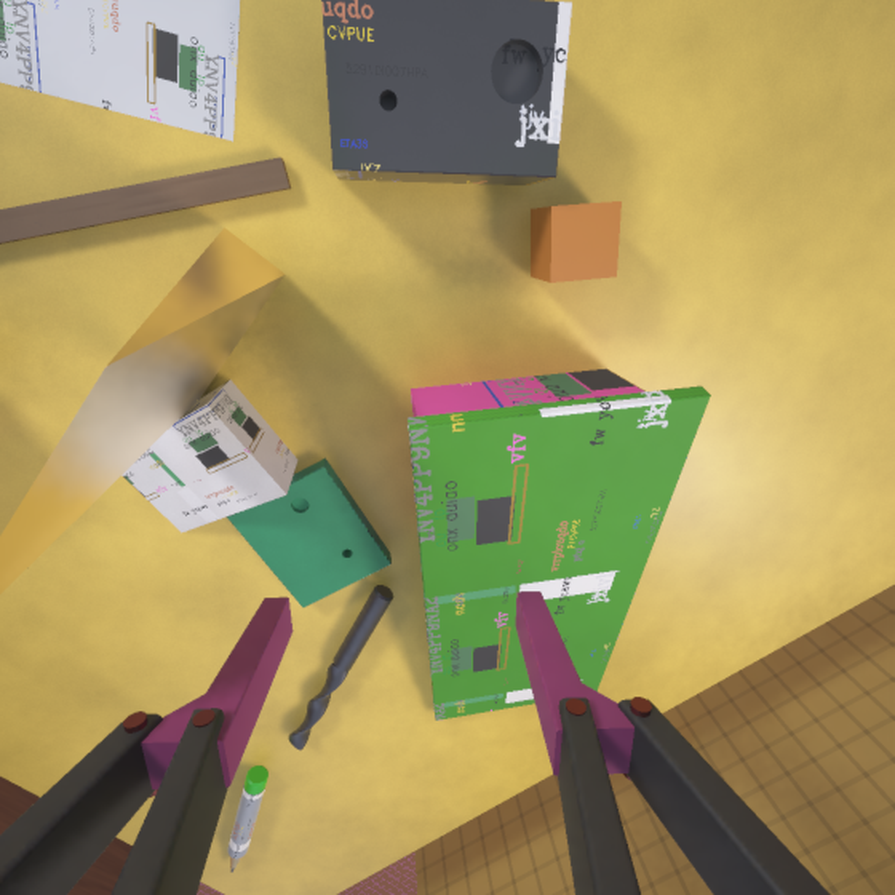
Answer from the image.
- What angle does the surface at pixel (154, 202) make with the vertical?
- 90 degrees
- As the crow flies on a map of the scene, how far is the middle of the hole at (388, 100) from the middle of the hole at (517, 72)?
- 4.5 cm
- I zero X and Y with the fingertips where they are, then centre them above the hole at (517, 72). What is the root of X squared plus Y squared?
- 17.1 cm
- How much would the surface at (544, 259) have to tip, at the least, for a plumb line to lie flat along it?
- 1 degree
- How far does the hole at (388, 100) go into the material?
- 0.9 cm
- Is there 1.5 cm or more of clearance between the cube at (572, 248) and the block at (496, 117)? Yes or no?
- no
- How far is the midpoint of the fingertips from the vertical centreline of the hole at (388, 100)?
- 15.5 cm
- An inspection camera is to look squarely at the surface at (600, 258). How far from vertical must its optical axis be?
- 0 degrees
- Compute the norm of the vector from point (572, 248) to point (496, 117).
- 5.6 cm
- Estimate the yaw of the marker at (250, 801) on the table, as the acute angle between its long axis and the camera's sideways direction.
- 72 degrees
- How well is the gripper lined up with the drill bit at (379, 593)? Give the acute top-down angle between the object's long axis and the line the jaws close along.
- 61 degrees
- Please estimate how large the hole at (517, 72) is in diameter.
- 1.8 cm
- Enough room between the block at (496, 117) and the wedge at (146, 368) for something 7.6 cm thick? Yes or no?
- no
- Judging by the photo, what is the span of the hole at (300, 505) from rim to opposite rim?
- 0.9 cm
